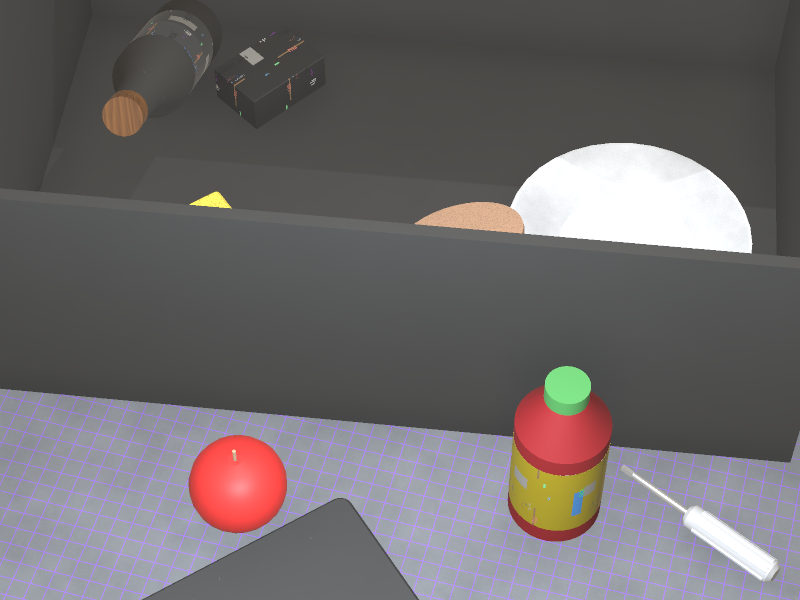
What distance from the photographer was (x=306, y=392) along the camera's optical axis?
137.8cm

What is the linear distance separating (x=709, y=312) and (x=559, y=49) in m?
0.438

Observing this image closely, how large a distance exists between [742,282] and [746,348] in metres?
0.071

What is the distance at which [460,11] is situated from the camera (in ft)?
5.259

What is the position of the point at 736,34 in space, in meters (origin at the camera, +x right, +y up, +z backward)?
(0.278, 0.219, -1.589)

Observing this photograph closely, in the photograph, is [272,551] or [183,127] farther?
[183,127]

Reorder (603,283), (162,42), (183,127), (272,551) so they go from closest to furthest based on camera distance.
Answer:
(603,283)
(272,551)
(162,42)
(183,127)

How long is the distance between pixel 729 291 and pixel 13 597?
525 millimetres

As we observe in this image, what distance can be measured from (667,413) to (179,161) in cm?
45.9

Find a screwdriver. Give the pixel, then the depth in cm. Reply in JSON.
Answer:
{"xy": [718, 535], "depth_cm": 132.3}

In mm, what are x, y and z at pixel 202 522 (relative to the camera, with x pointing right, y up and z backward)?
(-138, -156, -1349)

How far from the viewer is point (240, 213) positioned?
1.234 m

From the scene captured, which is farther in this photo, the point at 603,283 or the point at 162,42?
the point at 162,42

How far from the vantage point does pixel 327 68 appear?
1614 millimetres

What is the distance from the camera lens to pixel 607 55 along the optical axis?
162.3cm

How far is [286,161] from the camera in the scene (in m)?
1.551

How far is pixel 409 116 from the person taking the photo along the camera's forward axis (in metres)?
1.581

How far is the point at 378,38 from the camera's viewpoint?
64.38 inches
